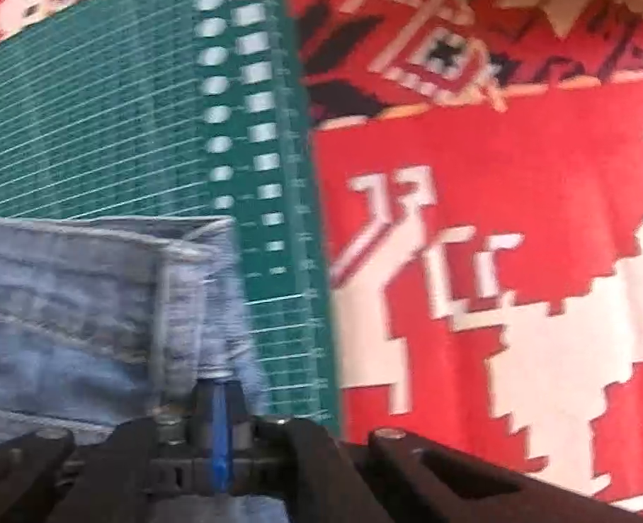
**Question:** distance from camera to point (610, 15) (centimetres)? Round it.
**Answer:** About 18 centimetres

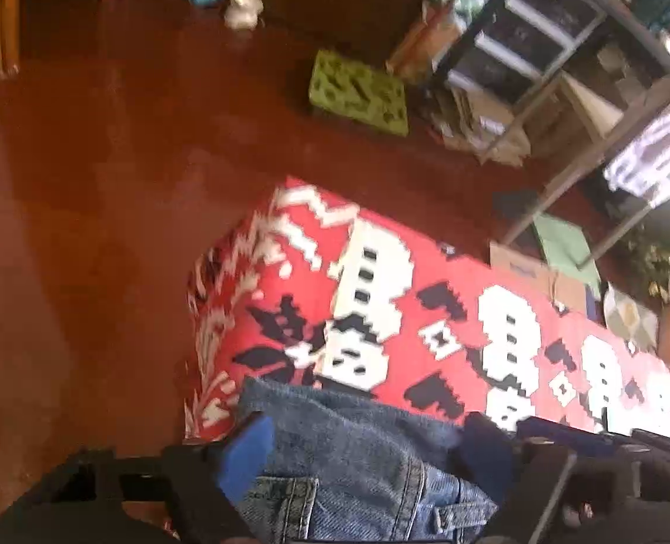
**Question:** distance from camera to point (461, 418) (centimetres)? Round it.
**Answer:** About 27 centimetres

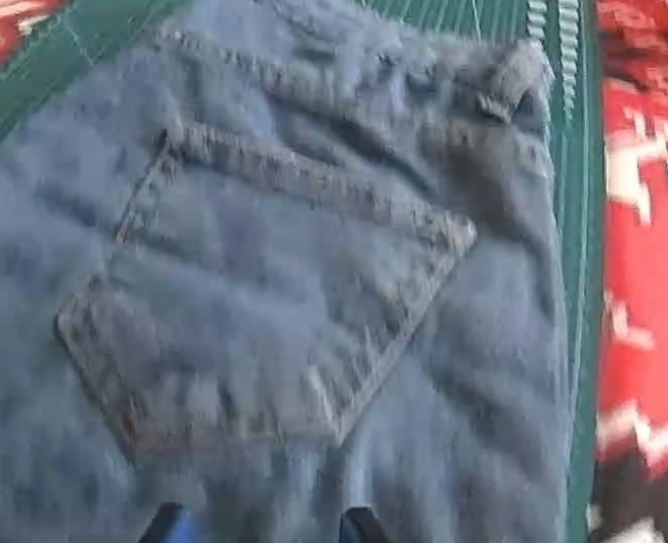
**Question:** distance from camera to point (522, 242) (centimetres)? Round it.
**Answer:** About 26 centimetres

